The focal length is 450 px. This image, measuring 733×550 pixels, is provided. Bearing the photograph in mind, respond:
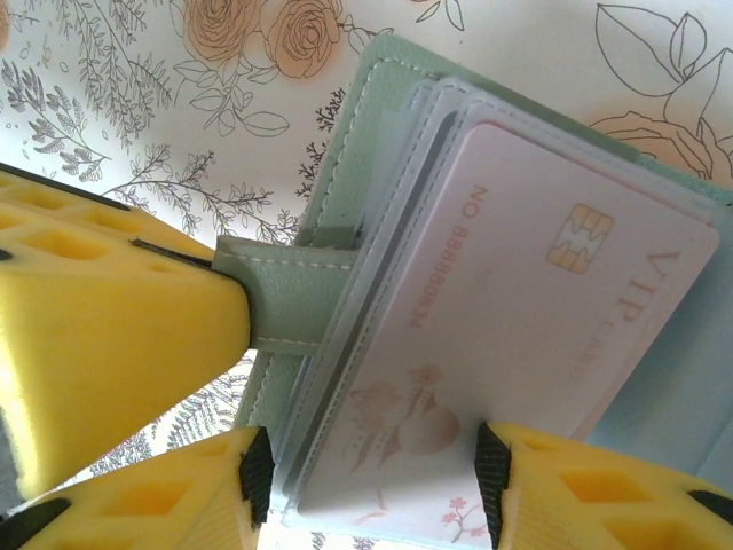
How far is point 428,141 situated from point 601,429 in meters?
0.080

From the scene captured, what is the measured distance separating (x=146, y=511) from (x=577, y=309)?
0.080m

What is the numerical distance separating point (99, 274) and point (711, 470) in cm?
12.5

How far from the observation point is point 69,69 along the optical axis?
8.26 inches

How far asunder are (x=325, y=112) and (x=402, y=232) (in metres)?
0.080

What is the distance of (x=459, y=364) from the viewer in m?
0.084

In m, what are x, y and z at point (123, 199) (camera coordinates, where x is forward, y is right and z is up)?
(0.196, -0.109, 0.033)

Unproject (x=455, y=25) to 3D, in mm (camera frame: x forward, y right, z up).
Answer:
(117, 23, 66)

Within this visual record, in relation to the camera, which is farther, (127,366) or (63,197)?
(63,197)

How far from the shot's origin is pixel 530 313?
0.081m

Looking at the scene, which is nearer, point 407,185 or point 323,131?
point 407,185

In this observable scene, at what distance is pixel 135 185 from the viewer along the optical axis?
0.191 metres

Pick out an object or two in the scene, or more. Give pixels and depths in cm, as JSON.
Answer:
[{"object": "pale card", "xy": [540, 309], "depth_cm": 8.0}, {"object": "card holder", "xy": [364, 115], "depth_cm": 7.9}]

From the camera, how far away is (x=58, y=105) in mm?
217

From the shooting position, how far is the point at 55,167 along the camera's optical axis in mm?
223

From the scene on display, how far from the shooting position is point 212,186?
0.549 feet

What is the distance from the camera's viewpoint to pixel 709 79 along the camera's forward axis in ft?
0.302
